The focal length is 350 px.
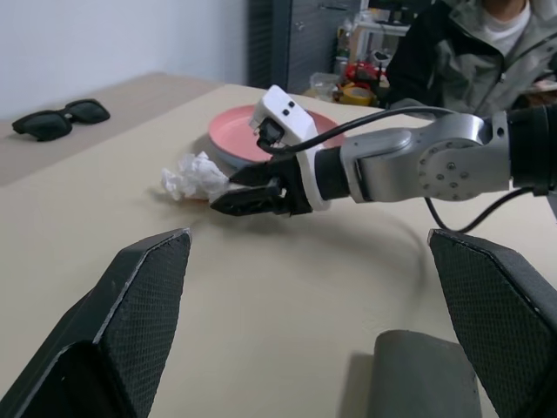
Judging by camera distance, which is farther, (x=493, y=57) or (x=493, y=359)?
(x=493, y=57)

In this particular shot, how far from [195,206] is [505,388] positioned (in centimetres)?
33.2

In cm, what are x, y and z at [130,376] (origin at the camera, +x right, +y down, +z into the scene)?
(-2.8, 3.1, 6.5)

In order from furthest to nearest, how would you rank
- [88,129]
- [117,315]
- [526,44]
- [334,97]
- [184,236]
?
[334,97] > [526,44] > [88,129] > [184,236] > [117,315]

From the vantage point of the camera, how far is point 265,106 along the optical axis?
0.911 feet

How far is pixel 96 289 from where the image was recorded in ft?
0.217

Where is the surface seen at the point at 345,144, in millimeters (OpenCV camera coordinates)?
(58, -57, 294)

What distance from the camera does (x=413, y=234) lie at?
0.352 metres

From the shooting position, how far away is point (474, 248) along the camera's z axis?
8.0 centimetres

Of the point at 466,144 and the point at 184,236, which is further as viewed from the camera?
the point at 466,144

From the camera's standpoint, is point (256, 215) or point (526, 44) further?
point (526, 44)

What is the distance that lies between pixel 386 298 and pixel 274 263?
99 mm

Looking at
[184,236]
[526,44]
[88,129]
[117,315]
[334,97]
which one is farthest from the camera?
[334,97]

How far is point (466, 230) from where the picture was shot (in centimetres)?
35.3

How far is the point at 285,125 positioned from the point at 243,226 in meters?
0.115

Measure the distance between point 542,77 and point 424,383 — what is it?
108.8 cm

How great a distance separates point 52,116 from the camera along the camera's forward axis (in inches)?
20.29

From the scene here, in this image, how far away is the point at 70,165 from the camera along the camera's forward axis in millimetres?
433

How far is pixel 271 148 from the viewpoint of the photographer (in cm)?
28.6

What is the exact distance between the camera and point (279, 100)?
0.290 meters

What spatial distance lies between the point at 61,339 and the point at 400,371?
193 millimetres

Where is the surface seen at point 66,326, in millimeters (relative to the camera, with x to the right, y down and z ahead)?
(-36, 20, 59)

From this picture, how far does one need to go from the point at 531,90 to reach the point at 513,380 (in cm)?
115.0
